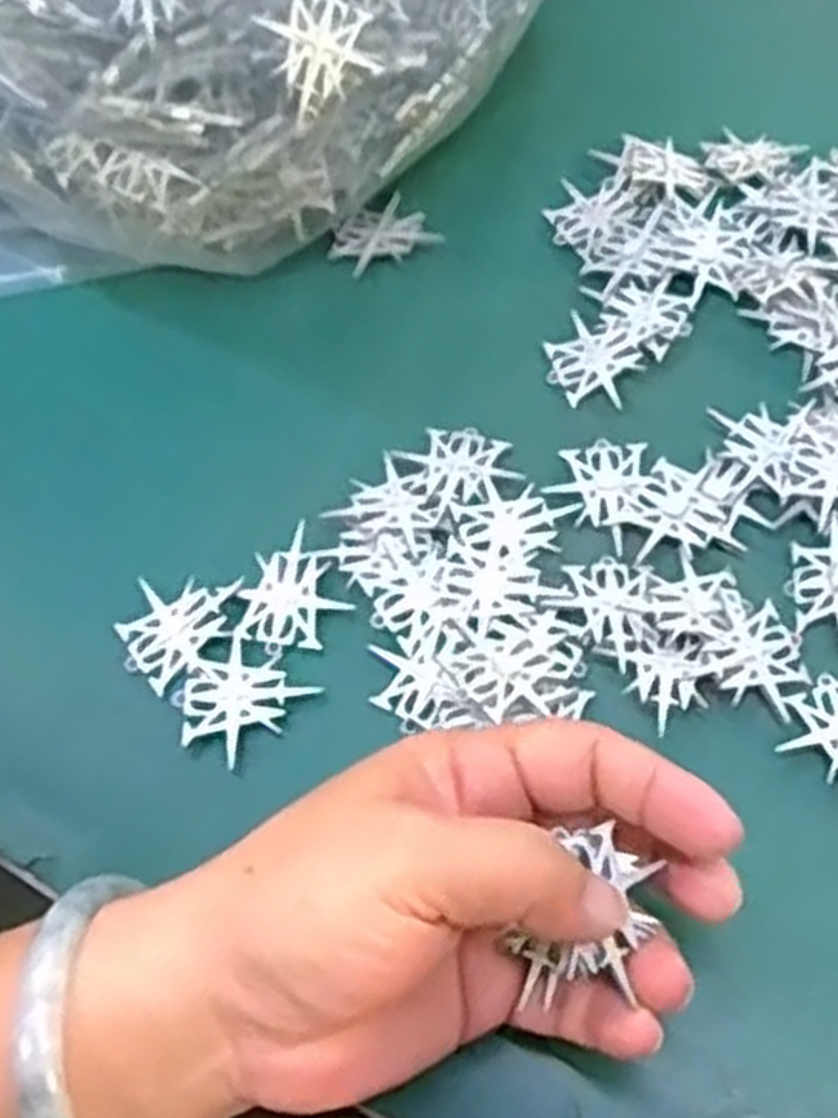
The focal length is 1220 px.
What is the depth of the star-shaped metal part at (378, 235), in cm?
44.2
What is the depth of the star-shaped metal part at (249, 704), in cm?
35.5
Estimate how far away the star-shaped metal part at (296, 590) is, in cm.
37.1
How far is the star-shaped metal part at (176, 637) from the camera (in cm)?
36.6
